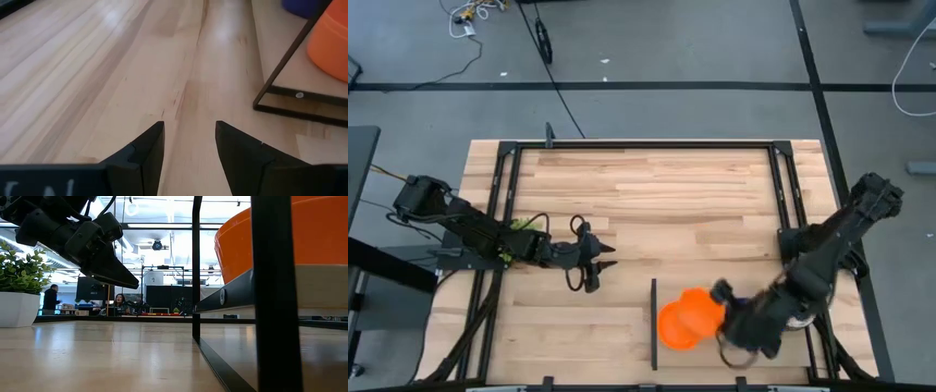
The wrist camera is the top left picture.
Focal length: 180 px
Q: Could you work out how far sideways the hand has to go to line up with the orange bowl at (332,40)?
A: That's 15.5cm to the right.
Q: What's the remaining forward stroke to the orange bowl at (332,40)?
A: 9.9cm more.
